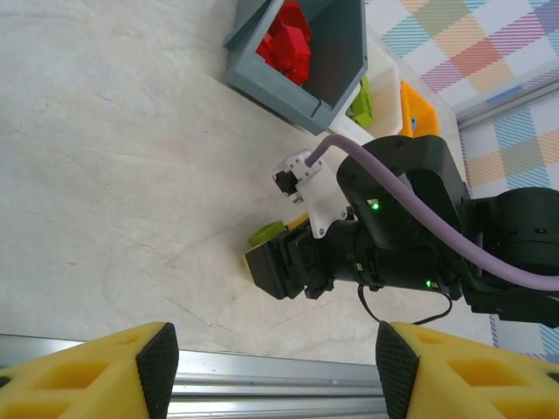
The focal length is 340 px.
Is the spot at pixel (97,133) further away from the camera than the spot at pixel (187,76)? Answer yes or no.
No

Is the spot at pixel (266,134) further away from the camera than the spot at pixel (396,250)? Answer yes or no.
Yes

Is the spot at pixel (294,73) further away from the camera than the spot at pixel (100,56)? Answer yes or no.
Yes

